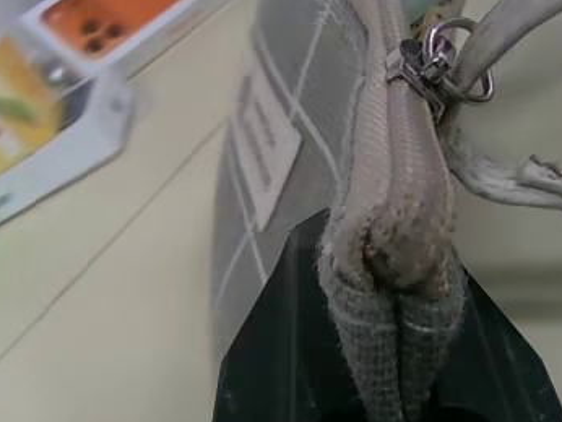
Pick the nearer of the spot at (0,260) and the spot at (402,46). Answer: spot at (402,46)
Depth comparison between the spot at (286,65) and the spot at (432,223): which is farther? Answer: spot at (286,65)
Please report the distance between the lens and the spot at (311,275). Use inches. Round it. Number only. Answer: 3
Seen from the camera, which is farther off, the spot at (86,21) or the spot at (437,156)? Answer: spot at (86,21)
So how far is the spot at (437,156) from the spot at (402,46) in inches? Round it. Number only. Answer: 1
